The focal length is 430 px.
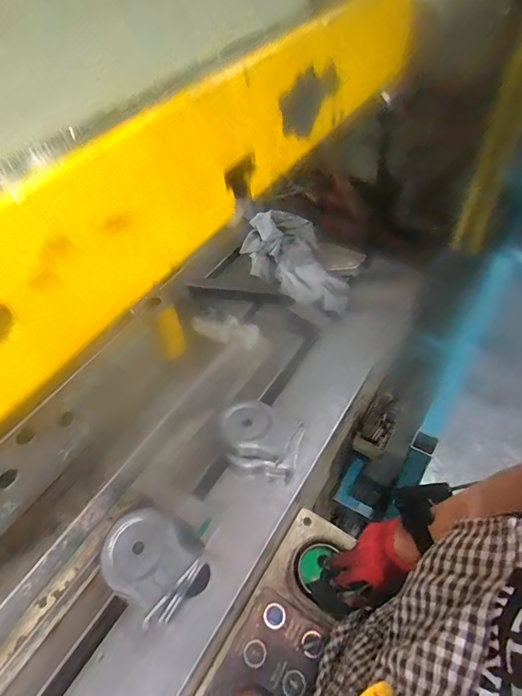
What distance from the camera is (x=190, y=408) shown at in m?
0.684

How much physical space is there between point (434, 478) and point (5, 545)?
100.6 centimetres

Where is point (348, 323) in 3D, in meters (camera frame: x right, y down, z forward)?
(0.183, -0.051, 0.892)

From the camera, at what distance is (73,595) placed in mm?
564

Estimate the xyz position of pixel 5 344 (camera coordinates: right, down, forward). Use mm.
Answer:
(-131, -2, 219)

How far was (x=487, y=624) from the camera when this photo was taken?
0.236 metres

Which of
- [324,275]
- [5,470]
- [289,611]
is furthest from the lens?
[324,275]

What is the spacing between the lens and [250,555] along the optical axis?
23.85 inches

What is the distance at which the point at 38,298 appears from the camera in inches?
8.86

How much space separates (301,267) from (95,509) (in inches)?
25.73

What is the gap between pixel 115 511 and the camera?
24.28 inches

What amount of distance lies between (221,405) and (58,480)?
0.871 feet

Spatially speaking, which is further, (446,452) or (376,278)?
(446,452)

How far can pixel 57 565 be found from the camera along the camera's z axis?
0.500 m

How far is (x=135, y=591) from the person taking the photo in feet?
1.670

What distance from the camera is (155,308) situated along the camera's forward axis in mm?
628

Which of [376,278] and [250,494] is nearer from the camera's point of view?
[250,494]

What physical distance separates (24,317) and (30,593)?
16.04 inches

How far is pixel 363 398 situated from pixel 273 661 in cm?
47.6

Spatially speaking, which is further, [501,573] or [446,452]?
[446,452]

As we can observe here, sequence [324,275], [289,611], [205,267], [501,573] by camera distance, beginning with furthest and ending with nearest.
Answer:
[205,267]
[324,275]
[289,611]
[501,573]

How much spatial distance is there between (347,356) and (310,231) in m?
0.386

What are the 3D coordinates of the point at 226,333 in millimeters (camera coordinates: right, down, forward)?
(-54, -23, 671)
